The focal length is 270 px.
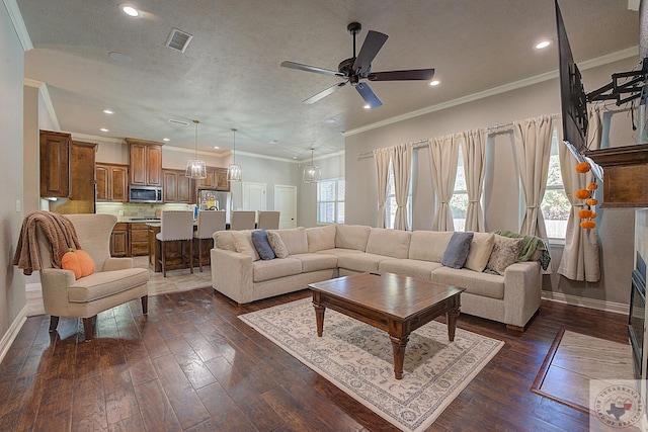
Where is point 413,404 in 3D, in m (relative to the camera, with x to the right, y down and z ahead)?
(0.55, 1.17, 1.69)

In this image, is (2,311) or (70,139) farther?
(70,139)

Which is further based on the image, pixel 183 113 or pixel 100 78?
pixel 183 113

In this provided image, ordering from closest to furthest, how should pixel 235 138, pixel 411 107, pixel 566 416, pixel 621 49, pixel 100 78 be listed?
pixel 566 416
pixel 621 49
pixel 100 78
pixel 411 107
pixel 235 138

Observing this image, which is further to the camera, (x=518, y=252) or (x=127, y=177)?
(x=127, y=177)

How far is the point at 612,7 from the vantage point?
2.44 m

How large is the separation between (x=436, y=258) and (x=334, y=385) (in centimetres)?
252

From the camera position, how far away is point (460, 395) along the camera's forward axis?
1786mm

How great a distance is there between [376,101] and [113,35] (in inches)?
114

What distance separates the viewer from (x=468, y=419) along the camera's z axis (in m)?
1.58

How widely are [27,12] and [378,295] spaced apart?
411 cm

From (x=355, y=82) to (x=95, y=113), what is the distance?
17.5ft

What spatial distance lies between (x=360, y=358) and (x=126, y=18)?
377cm

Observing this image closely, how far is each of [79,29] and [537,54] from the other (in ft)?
16.4

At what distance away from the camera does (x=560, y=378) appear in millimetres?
1960

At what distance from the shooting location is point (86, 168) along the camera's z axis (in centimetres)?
554

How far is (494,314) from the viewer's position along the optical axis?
287cm

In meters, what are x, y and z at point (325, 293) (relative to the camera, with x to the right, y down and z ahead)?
(0.01, 0.70, 2.46)

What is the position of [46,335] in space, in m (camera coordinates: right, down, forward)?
(-2.60, 1.12, 2.56)

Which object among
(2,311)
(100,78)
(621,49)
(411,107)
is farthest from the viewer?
(411,107)

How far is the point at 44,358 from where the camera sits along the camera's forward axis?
2180mm

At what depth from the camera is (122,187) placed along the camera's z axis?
22.6 feet

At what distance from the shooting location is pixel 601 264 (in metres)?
3.30
